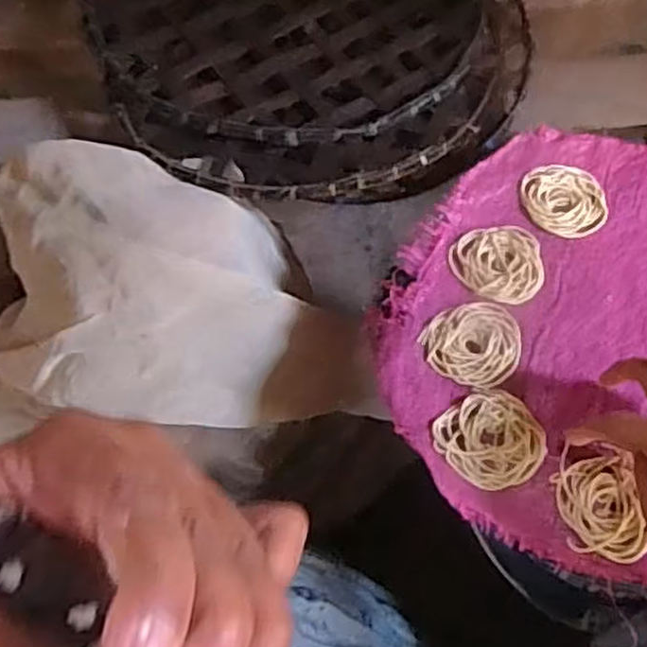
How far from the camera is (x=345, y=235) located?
105.1cm

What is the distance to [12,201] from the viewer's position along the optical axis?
61.9cm

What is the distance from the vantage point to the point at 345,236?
1.050m

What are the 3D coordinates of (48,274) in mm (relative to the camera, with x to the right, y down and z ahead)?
(-194, -37, 602)

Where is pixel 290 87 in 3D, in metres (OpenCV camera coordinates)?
(-0.022, -0.204, 0.652)

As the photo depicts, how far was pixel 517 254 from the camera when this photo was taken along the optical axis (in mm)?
548

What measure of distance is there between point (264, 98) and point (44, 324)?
9.78 inches

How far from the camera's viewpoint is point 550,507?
448 mm

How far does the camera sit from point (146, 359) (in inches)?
22.16

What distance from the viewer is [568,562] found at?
1.389 ft

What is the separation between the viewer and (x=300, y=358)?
61.7cm

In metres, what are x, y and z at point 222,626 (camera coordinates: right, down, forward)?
(-0.020, 0.067, 0.174)

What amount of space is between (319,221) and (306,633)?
670 mm

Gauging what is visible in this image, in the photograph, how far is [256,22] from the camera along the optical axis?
70.1 centimetres
